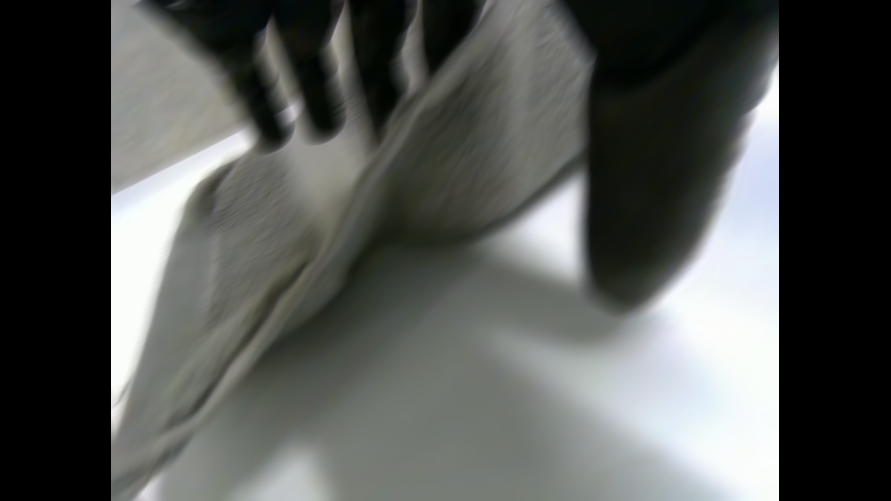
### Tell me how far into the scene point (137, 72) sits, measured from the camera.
Approximately 20.8 inches.

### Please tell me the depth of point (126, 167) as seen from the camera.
Approximately 21.5 inches.

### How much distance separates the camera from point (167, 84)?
Approximately 21.6 inches.

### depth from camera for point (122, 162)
Approximately 21.4 inches.

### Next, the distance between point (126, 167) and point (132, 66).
Approximately 5.1 inches.

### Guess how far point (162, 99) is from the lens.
Approximately 21.7 inches.

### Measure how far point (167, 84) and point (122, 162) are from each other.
Approximately 4.7 inches.

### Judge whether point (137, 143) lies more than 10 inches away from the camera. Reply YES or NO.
YES.

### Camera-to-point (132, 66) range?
Approximately 20.6 inches.

